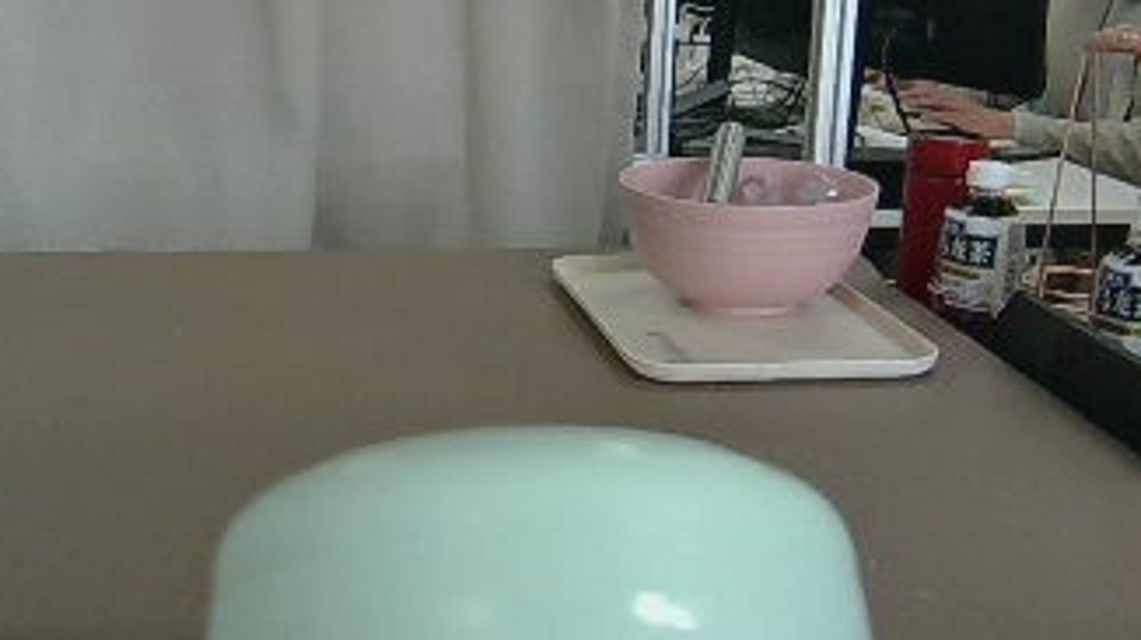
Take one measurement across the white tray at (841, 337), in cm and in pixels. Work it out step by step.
Actual size ≈ 25.1 cm
Edge pixels: (583, 310), (937, 356)
Size in the image = √((937 - 583)² + (356 - 310)²) = 357 px
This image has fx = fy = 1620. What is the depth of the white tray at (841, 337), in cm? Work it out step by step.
Depth = focal length × actual size / size in the image = 1620 × 25.1 / 357 = 113.9 cm
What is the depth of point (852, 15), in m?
1.38
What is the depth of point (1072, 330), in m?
1.06
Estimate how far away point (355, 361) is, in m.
1.11
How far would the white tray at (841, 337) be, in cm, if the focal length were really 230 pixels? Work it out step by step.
Depth = focal length × actual size / size in the image = 230 × 25.1 / 357 = 16.2 cm
